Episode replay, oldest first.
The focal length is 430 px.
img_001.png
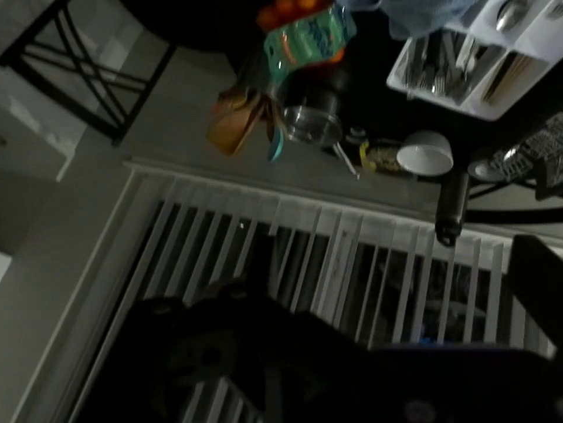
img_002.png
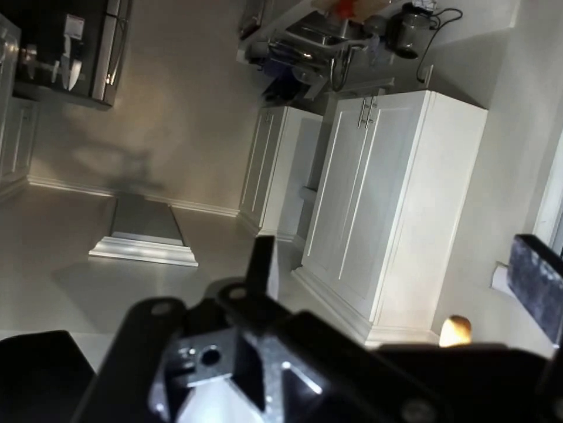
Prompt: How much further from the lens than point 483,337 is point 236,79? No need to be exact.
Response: Approximately 2.6 metres.

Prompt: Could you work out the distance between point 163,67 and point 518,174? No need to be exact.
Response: Approximately 3.4 metres.

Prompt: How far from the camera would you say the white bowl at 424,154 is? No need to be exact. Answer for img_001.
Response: Approximately 1.1 metres.

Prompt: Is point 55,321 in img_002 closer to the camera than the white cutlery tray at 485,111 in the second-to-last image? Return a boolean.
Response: False

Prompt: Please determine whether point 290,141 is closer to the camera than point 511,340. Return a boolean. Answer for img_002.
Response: False

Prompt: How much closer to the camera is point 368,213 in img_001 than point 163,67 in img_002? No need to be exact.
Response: 2.3 metres.

